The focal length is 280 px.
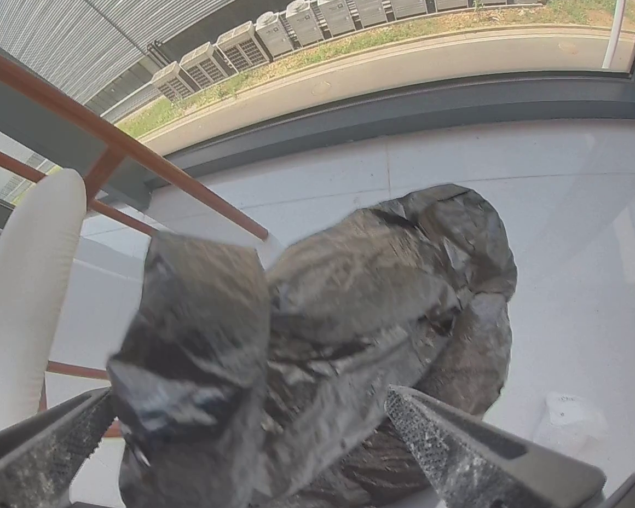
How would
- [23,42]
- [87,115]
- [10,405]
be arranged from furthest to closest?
[23,42]
[87,115]
[10,405]

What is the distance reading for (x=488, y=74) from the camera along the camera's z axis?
53.4cm

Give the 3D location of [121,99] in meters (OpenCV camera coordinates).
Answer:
(-0.526, -0.443, 0.611)

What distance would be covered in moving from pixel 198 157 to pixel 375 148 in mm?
499

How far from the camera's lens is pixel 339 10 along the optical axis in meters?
0.455

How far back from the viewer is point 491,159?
0.536m

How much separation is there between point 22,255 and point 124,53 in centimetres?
56.1

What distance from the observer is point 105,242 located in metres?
0.905

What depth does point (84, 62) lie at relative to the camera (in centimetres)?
47.3

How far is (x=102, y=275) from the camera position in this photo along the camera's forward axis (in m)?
0.856

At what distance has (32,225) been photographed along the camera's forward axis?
0.233m

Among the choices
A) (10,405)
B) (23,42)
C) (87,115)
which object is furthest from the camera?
(23,42)

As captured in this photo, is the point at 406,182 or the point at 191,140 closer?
the point at 406,182

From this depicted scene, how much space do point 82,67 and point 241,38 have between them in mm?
439

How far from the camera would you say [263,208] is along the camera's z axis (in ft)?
2.240

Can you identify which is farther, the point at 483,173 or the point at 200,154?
the point at 200,154

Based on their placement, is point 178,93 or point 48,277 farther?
point 178,93

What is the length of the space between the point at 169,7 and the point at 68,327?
1.177 meters

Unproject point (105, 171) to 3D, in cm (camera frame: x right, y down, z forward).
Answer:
(-28.1, -11.6, 30.8)

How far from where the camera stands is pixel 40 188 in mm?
267

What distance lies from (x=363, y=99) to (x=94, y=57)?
67.1 centimetres

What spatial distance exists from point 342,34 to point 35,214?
0.633 m

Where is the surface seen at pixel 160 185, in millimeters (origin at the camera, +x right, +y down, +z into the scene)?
(-536, -243, 867)
